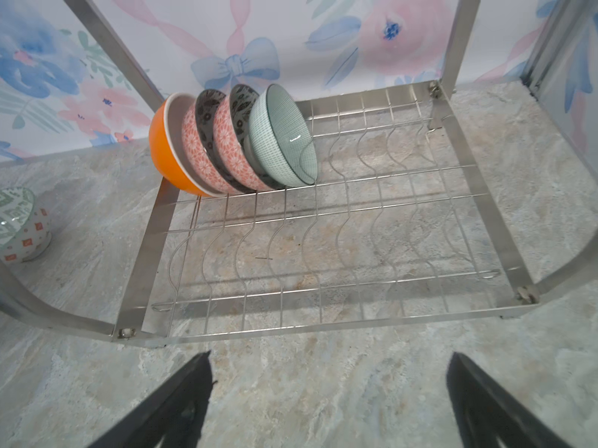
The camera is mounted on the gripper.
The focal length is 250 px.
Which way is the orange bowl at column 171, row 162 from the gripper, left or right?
Aligning the TCP with the orange bowl requires a shift to the left.

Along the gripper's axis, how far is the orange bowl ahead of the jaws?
Along where the gripper points, the separation between its tips and the orange bowl is 197 millimetres.

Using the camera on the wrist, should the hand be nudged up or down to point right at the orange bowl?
To point straight at the orange bowl, the robot's hand shifts in its camera picture up.

